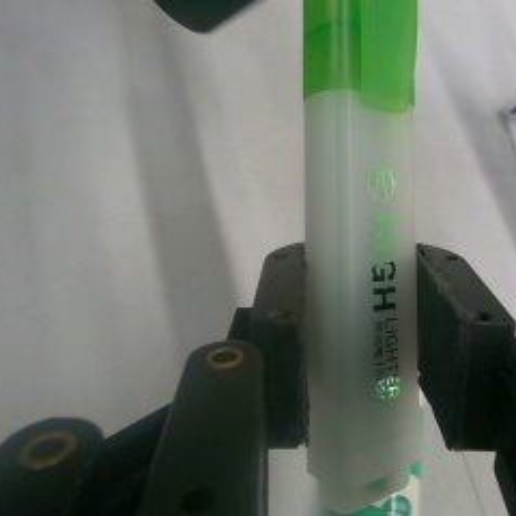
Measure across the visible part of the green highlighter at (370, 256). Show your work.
Real span: about 2.0 cm
Opposite edges: (307, 257), (414, 256)
Span in the image = sqrt((414 - 307)^2 + (257 - 256)^2) = 107 px
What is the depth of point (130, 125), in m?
0.186
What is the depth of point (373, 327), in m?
0.081
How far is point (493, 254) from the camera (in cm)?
21.6
